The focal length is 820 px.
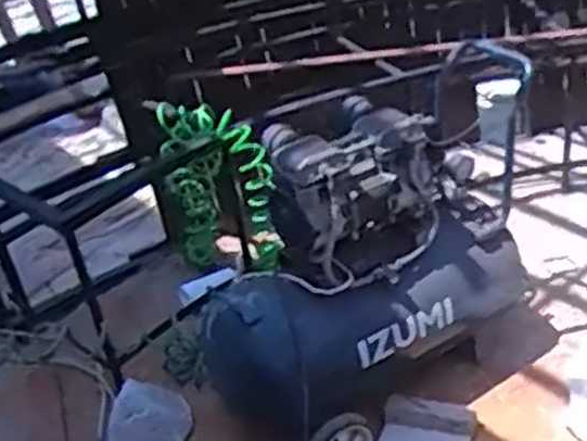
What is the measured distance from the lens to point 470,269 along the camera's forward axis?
156.7 cm

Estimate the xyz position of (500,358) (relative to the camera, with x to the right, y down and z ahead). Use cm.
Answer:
(47.4, 31.6, 183.7)

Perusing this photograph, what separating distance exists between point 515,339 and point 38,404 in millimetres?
1040

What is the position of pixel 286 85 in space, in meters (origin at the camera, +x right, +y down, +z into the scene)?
(-0.016, -0.379, 2.343)

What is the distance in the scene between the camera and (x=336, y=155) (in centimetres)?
141.5

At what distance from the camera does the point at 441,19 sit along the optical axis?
2.503 m

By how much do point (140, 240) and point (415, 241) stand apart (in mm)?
1088

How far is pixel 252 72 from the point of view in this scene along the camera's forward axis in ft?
7.667

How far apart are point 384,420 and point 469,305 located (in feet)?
0.918

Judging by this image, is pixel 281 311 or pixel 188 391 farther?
pixel 188 391

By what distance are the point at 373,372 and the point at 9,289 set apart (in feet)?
3.099

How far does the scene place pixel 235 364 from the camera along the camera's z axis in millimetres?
1686

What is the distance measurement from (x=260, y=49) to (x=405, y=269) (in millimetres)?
1099

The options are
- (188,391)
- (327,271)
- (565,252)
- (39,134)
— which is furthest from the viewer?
(39,134)

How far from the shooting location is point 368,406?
1.586 meters

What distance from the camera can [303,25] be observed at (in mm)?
2418

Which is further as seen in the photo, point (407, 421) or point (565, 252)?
point (565, 252)

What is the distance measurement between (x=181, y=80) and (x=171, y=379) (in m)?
0.935

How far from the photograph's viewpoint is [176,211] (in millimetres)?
1976

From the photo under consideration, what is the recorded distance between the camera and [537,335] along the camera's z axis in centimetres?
185.7

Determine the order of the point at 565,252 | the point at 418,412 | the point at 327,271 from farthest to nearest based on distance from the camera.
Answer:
the point at 565,252 > the point at 418,412 > the point at 327,271

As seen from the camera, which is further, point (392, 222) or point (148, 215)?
point (148, 215)

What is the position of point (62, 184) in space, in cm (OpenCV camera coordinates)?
(-54.8, -8.5, 203.0)
